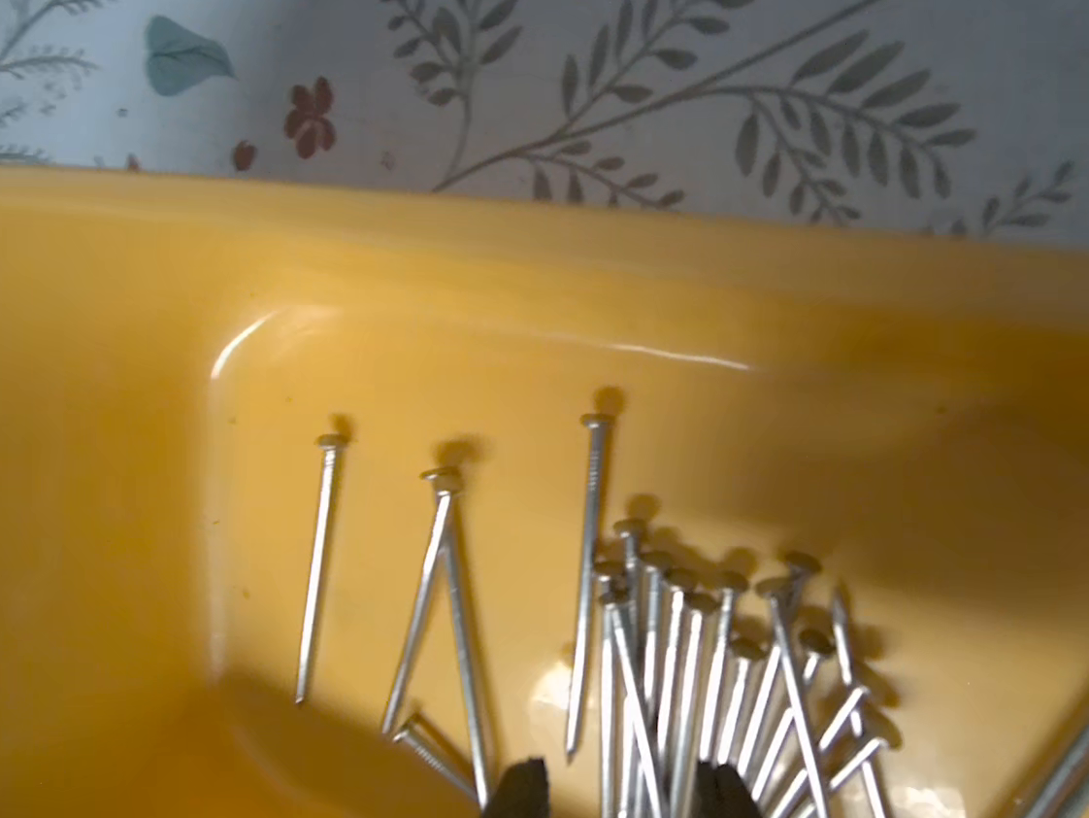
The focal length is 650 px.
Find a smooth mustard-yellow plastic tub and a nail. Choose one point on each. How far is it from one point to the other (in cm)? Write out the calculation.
Smooth mustard-yellow plastic tub: at (1052, 443), depth ~ 10.4 cm
Nail: at (327, 443), depth ~ 15.6 cm
Offset in the image plane ~ 14.0 cm
Depth offset = 15.6 - 10.4 = 5.2 cm
Total distance = sqrt(offset in the image plane**2 + depth offset**2) = sqrt(14.0**2 + 5.2**2) = 14.9 cm
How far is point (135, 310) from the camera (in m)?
0.142
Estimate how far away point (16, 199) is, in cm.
10.4
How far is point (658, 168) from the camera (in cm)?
12.8
